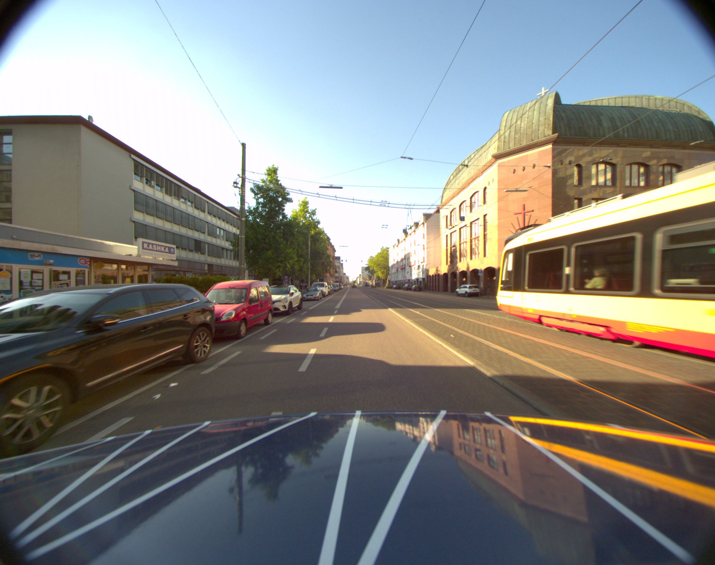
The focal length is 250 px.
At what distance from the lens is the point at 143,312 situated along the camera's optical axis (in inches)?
158

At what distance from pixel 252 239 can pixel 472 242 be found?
29.0 m

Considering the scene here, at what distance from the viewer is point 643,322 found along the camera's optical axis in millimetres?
4911

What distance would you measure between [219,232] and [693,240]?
50776 millimetres

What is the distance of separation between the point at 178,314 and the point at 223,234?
47.0 meters

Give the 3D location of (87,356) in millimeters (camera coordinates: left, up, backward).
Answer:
(3347, -871, -3095)

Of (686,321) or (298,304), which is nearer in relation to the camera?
(686,321)

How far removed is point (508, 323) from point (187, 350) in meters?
10.1

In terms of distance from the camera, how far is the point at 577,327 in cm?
645

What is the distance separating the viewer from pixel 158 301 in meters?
4.47

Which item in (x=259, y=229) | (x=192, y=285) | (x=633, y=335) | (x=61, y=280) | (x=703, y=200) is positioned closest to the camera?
(x=703, y=200)

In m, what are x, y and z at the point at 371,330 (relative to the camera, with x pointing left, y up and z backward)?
(-0.42, -1.57, -8.68)

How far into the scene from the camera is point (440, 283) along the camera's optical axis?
1898 inches

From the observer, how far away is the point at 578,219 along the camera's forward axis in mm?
6375

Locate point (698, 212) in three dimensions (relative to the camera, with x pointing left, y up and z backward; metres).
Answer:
(-5.64, 1.20, -4.16)

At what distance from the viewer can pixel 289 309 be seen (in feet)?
42.8

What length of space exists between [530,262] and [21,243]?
1996 centimetres

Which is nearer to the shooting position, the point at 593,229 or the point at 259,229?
the point at 593,229

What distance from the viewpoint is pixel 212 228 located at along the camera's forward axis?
4154 centimetres

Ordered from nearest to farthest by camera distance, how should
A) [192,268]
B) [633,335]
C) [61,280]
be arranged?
[633,335] < [61,280] < [192,268]

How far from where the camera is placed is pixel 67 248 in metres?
12.2

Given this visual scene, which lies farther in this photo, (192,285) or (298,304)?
(192,285)

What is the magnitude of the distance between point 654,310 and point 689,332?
57cm
